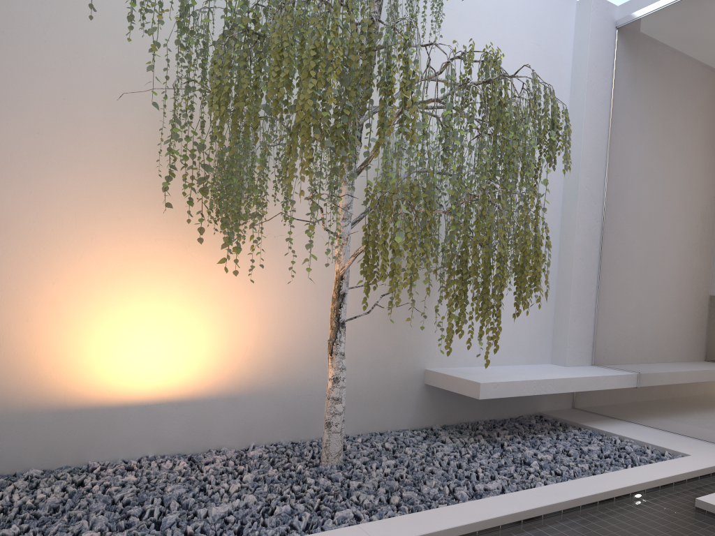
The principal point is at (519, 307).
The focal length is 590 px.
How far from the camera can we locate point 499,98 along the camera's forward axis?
2771 millimetres

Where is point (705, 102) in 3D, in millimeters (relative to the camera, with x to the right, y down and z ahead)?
(1252, -1439, 4110)

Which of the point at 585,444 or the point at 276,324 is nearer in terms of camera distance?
the point at 276,324

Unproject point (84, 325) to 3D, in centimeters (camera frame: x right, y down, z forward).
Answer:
(-216, 9, 290)

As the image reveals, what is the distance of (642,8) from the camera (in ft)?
15.1

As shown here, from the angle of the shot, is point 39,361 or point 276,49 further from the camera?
point 39,361

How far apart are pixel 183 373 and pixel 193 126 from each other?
1324mm

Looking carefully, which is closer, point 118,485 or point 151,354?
point 118,485

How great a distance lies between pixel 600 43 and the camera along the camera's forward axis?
15.5 ft

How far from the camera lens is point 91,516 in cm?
228

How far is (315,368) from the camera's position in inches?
143

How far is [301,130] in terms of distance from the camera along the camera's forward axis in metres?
2.09

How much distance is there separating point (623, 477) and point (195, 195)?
276 centimetres

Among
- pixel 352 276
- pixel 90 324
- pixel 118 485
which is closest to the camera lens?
pixel 118 485

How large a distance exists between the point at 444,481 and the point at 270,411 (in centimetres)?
123

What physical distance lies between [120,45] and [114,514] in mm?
2251

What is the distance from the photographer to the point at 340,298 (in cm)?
313

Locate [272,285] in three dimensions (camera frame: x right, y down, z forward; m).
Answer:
(-1.47, -0.13, 3.44)

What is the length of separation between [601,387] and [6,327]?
3.36 metres

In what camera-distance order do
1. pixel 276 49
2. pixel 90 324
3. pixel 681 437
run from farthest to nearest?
pixel 681 437 → pixel 90 324 → pixel 276 49

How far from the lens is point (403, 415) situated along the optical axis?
401 centimetres

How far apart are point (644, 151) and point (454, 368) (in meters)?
2.18

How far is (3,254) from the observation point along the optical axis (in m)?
2.70
